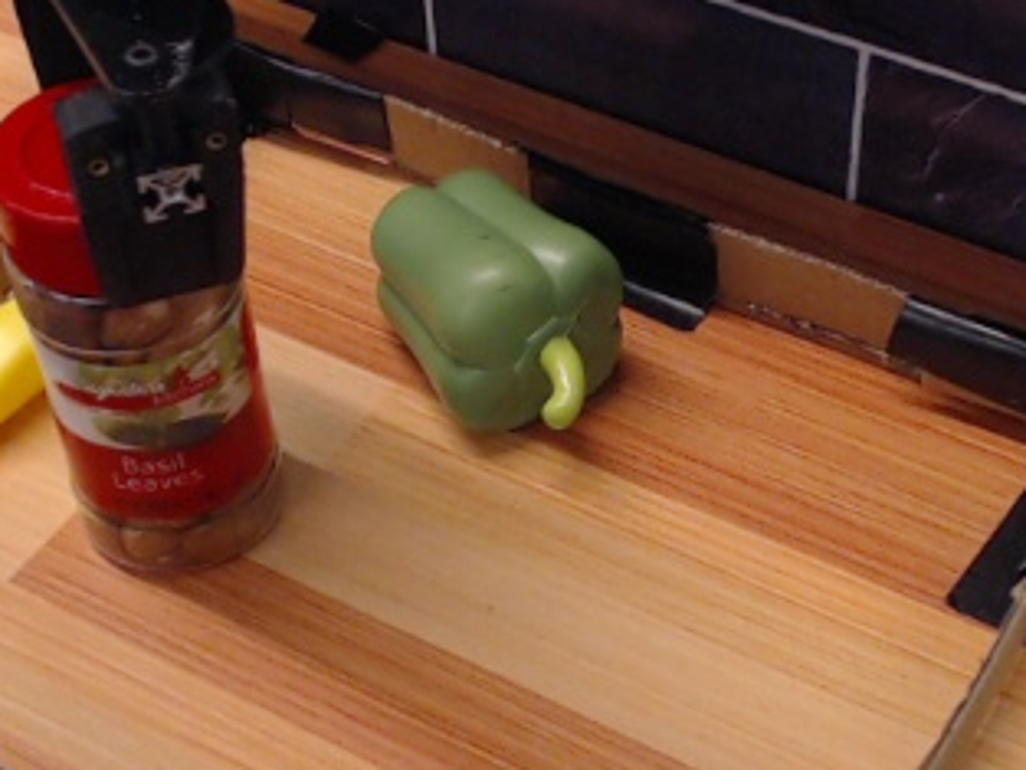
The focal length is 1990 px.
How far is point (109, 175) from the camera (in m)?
0.34
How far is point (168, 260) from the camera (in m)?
0.37
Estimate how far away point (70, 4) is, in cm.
32.9
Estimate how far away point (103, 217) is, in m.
0.34
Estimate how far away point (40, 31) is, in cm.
39.5
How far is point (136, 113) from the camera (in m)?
0.32
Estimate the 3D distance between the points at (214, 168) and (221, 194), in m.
0.006
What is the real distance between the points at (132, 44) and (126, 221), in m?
0.04
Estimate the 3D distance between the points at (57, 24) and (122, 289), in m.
0.07
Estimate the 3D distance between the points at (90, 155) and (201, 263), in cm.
4.4
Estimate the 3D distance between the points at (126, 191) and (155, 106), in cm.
2.8
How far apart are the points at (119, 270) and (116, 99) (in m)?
0.05
